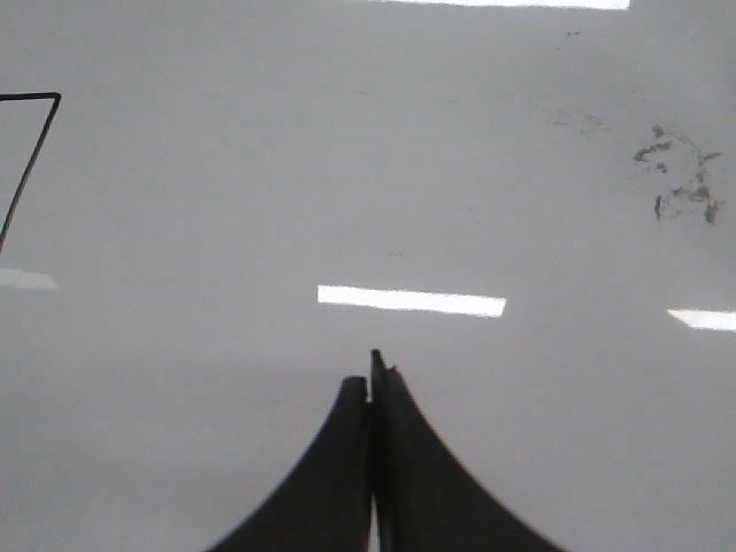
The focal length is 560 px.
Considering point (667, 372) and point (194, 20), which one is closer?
point (667, 372)

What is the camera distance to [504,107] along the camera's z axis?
0.347 meters

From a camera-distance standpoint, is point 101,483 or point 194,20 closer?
point 101,483

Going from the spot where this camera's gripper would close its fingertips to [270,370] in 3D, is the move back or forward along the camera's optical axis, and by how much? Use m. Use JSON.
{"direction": "forward", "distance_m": 0.212}

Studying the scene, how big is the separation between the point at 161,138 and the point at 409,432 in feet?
1.002

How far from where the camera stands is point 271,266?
336 mm

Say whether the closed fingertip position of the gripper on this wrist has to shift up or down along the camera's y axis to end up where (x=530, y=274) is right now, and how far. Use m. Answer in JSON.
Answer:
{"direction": "up", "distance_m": 0.025}

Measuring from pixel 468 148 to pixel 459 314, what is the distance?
0.100 metres

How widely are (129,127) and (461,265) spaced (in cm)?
21.7

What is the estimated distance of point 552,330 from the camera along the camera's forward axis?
0.331 metres

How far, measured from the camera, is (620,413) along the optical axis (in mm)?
326

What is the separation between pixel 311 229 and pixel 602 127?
18.6 centimetres

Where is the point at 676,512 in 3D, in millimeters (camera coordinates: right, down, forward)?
(175, 140, 320)

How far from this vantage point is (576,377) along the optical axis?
1.077 ft

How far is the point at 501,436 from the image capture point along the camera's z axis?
0.325 m

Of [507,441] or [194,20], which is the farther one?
[194,20]

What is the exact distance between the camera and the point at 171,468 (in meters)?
0.322

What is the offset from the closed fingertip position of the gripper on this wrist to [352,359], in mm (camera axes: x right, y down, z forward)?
(-10, 24, 214)

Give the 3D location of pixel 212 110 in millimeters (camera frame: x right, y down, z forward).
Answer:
(-93, -93, 347)

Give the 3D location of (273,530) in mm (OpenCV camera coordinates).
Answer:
(-10, 30, 65)

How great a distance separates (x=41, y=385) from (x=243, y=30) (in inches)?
9.51

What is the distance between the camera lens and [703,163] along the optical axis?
0.342 m

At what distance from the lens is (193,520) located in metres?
0.319

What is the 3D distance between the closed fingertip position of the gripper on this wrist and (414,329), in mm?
217

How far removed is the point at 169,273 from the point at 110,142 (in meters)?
0.088
